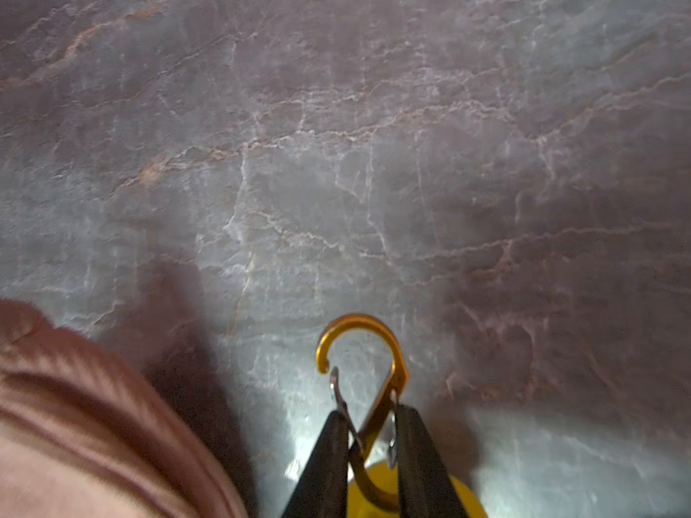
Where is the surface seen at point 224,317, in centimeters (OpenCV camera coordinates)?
(-6.1, 2.7, 17.6)

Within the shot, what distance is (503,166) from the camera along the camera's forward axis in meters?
0.138

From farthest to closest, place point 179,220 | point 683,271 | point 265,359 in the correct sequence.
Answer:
1. point 179,220
2. point 265,359
3. point 683,271

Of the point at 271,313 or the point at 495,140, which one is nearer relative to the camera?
the point at 495,140

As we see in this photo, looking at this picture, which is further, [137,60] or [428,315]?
[137,60]

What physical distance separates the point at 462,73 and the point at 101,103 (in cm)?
21.9

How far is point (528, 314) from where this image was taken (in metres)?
0.132

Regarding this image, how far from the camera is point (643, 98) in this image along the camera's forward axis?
0.122 m

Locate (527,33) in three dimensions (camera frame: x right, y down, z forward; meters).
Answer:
(0.082, -0.094, 0.137)

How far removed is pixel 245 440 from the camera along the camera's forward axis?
0.167 meters

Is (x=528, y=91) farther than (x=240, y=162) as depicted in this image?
No

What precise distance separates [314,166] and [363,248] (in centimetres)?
4.7

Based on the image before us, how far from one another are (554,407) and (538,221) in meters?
0.069

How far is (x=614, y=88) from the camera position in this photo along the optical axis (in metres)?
0.126

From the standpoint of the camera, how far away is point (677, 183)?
11.8 centimetres

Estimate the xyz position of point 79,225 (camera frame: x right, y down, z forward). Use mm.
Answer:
(-161, -20, 213)

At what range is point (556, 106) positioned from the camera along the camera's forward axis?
132mm

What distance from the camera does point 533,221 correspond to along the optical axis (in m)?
0.133

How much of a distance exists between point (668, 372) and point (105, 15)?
0.350m

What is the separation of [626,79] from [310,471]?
6.86 inches

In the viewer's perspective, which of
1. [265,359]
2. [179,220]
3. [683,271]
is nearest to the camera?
[683,271]

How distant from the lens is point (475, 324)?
0.138 m

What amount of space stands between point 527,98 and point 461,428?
0.135m
